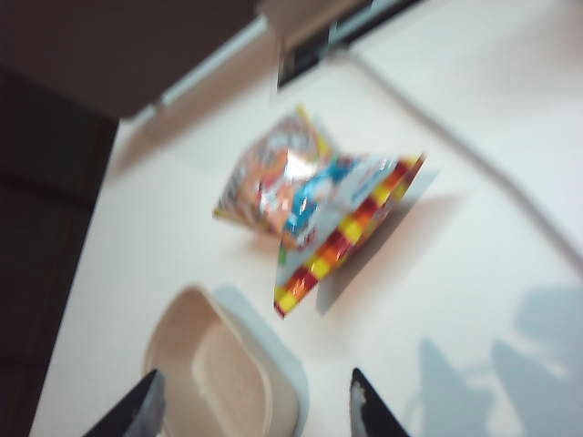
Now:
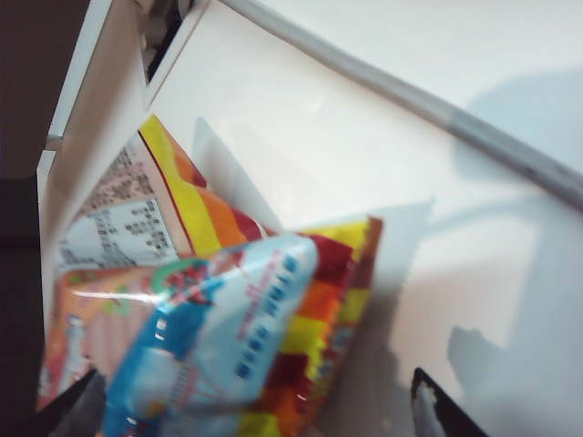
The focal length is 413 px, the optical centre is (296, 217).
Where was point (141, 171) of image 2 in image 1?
[303, 127]
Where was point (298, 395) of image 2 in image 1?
[367, 217]
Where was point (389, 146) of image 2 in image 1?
[424, 149]
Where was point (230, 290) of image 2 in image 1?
[360, 167]
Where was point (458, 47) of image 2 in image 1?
[463, 118]
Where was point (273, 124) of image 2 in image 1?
[366, 130]
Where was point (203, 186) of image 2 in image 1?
[323, 146]
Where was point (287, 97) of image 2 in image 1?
[378, 120]
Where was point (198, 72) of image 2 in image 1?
[322, 94]
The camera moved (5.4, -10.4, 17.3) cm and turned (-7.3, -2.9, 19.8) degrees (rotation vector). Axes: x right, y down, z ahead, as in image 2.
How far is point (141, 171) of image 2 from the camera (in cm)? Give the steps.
Match in image 1: (303, 127)
Lens distortion: small
Without the rotation = (303, 127) rotated by (7.3, 2.9, -19.8) degrees = (283, 70)
Shift in x = 283 - 141 = 142 px
Pixels from centre = 283 - 296 = -13 px
Depth = (focal length · move right - pixels from centre · move ahead) / shift = (413 · 5.4 - (-13) · 17.3) / 142 = (2230.2 - (-224.9)) / 142 = 2455.1 / 142 = 17.3 cm
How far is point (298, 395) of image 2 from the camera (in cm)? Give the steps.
Match in image 1: (367, 217)
Lens distortion: small
Without the rotation = (367, 217) rotated by (7.3, 2.9, -19.8) degrees = (376, 137)
Shift in y = 137 - 395 = -258 px
Pixels from centre = 137 - 217 = -80 px
Depth = (focal length · move down - pixels from centre · move ahead) / shift = (413 · (-10.4) - (-80) · 17.3) / (-258) = (-4295.2 - (-1384)) / (-258) = -2911.2 / (-258) = 11.3 cm
